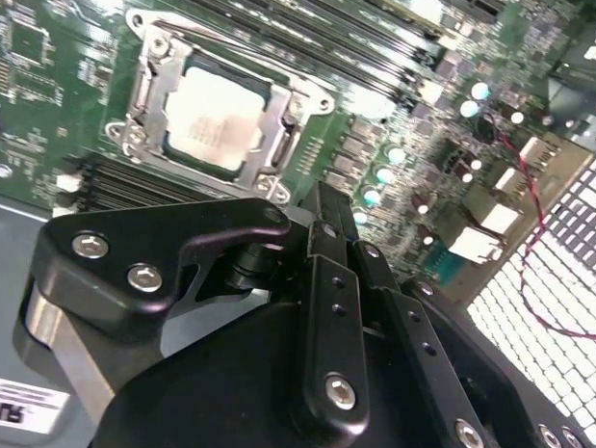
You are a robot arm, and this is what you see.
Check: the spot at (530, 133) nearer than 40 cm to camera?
yes
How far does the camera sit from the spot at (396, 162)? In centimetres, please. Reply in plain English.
It's roughly 20.5 cm from the lens.
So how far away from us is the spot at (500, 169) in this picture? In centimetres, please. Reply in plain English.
20.4 cm.
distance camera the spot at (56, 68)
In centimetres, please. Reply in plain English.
Roughly 18.6 cm from the viewpoint.
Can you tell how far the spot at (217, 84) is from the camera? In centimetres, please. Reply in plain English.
Looks like 18.2 cm.
